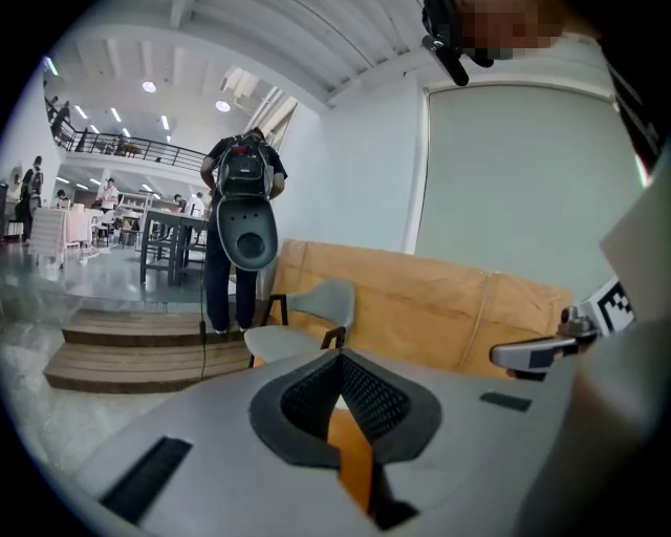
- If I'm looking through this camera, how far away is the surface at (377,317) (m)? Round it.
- ~0.83 metres
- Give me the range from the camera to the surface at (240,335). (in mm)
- ~1103 millimetres
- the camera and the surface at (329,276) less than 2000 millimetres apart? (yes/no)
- Yes
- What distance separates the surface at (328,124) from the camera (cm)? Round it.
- ~140 centimetres
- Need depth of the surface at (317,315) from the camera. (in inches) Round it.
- ~38 inches
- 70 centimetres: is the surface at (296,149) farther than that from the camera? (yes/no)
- Yes
